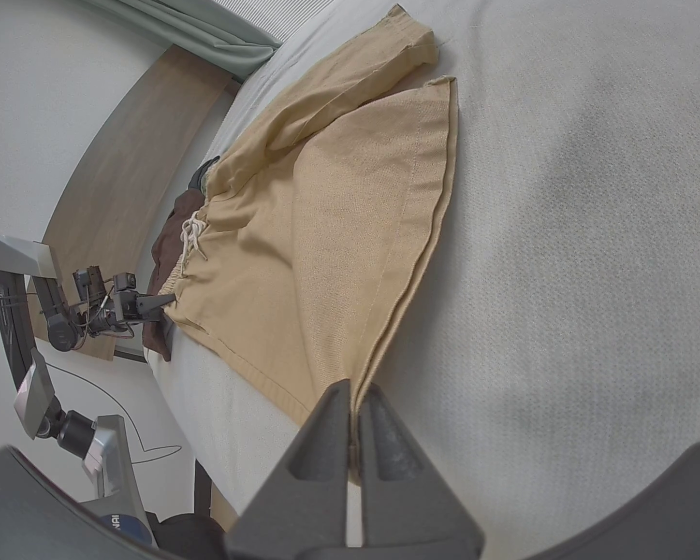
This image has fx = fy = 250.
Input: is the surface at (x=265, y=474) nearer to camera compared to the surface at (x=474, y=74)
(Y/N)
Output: N
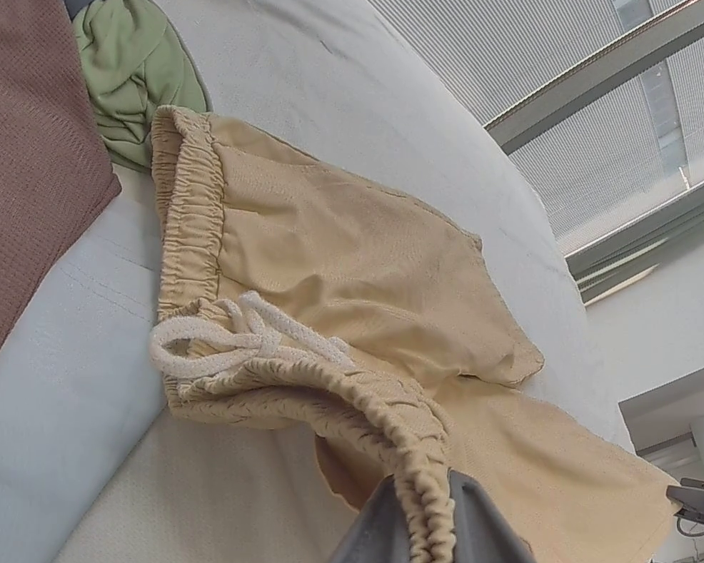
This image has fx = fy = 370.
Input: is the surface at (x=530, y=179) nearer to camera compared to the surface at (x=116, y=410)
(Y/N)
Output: N
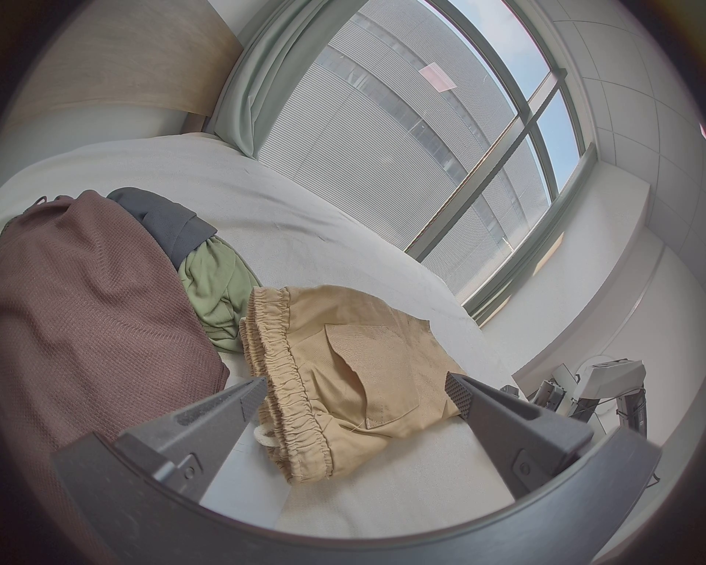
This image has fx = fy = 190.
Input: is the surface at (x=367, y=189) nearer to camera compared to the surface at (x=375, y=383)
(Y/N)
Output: N
